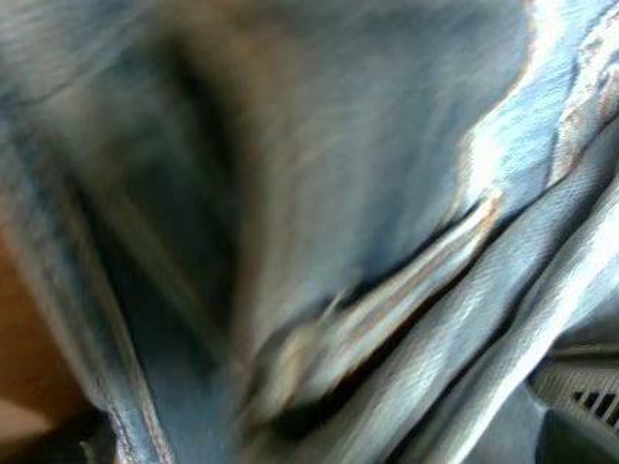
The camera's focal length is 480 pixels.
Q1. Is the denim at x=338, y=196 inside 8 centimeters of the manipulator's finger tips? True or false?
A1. true

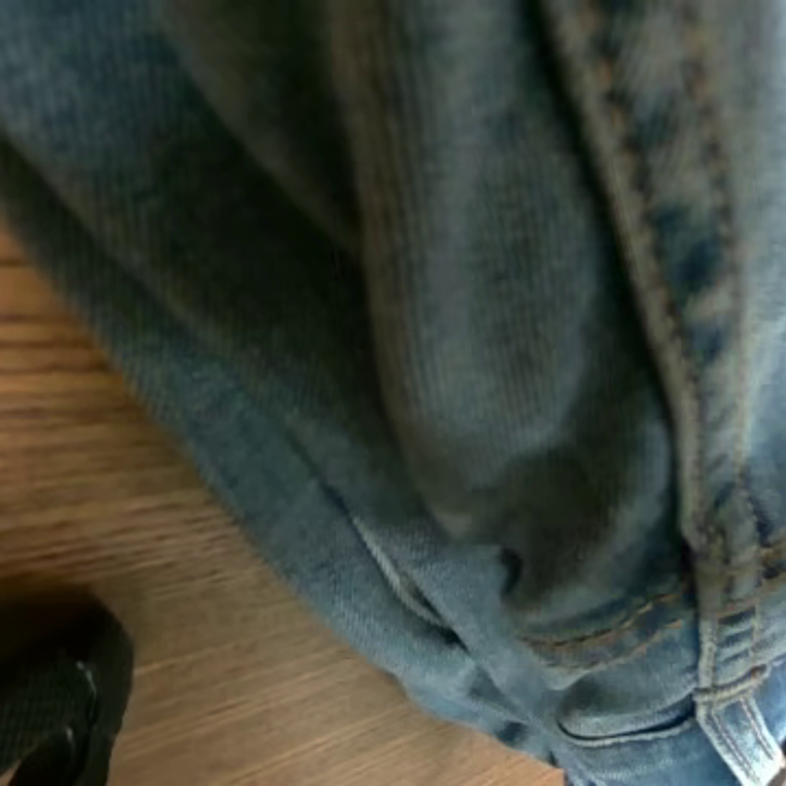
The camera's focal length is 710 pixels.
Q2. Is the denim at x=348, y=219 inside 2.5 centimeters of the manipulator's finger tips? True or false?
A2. false

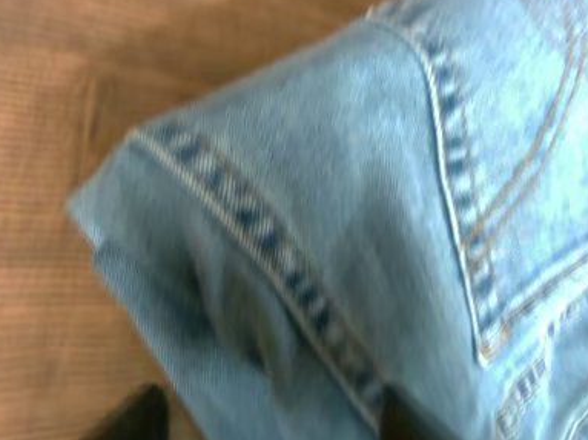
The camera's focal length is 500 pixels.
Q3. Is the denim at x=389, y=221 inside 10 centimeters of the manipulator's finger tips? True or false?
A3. true

